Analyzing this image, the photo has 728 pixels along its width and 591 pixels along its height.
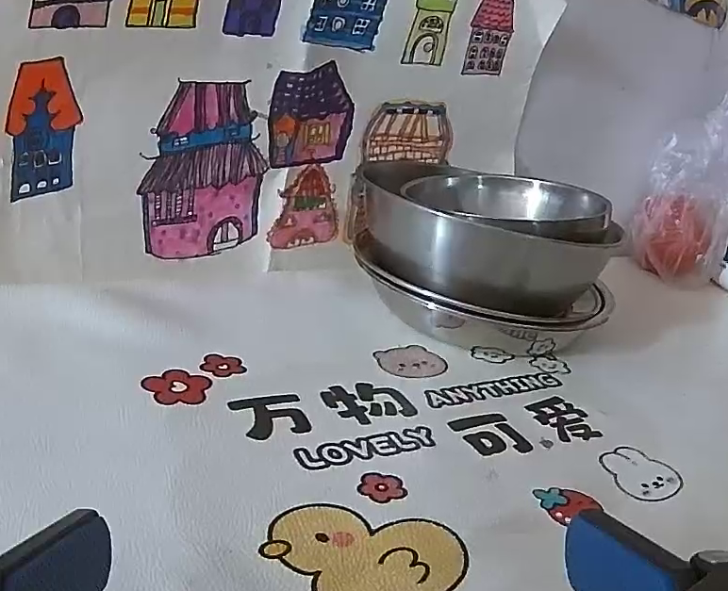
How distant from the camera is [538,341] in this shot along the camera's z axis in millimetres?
400

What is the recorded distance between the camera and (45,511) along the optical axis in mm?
224

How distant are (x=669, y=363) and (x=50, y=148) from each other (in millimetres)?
405

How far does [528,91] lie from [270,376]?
320 mm

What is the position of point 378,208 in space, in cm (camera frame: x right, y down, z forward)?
(0.8, -4.8, 38.9)

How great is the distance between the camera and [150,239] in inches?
16.64

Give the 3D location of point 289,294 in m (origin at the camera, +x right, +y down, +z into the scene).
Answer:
(-0.046, -0.001, 0.435)

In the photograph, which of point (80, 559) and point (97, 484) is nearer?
point (80, 559)

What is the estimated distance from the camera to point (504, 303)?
38.0cm

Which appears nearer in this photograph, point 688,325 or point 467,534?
point 467,534

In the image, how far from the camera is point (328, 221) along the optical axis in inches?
18.73

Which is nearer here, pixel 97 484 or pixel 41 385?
pixel 97 484

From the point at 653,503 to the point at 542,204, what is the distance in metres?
0.221

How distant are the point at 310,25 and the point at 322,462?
0.268 meters

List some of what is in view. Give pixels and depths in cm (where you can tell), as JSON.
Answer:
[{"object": "small bowl", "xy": [505, 202]}, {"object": "larger bowl", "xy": [482, 254], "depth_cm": 36.5}, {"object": "white cloth", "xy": [1, 414], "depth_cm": 27.1}, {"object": "yellow duck", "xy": [366, 562], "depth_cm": 23.2}]

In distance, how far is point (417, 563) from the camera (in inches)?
9.23

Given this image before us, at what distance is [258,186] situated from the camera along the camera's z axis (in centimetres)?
44.2

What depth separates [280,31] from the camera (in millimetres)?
406
